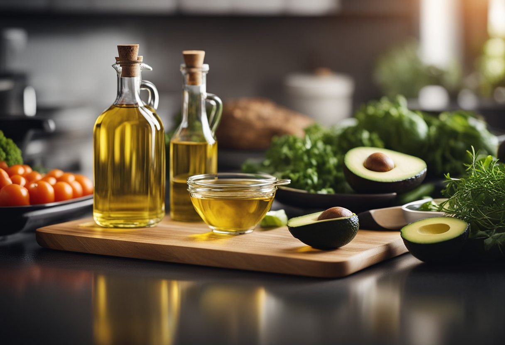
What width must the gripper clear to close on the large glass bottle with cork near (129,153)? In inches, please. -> About 3.4in
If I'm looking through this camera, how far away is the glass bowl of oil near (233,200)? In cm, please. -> About 118.9cm
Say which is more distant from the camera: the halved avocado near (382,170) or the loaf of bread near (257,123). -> The loaf of bread
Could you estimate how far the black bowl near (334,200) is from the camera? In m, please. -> About 1.287m
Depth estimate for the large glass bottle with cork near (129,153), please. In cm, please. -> About 121.9cm
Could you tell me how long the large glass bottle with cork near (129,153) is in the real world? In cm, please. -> About 22.5cm
